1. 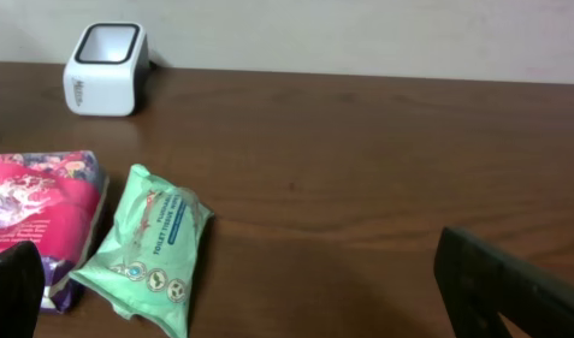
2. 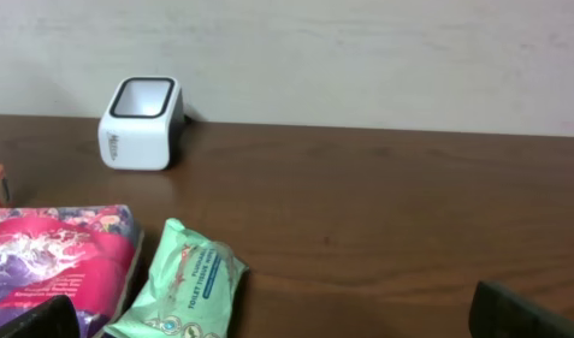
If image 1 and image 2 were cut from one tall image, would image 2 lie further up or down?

up

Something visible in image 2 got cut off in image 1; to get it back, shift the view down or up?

up

